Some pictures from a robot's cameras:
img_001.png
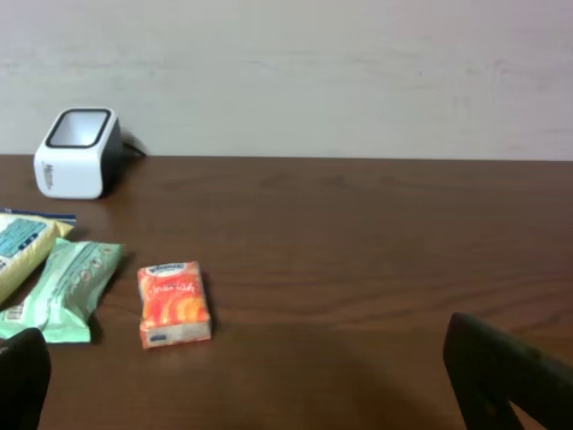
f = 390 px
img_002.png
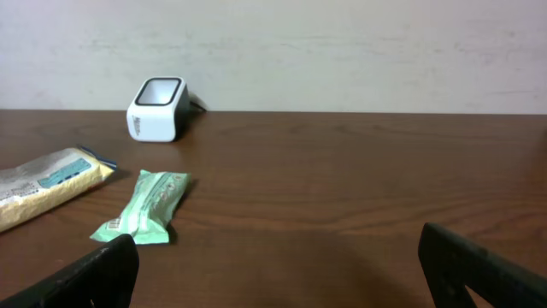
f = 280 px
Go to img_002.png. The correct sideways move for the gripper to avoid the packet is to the right.
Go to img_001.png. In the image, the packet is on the left.
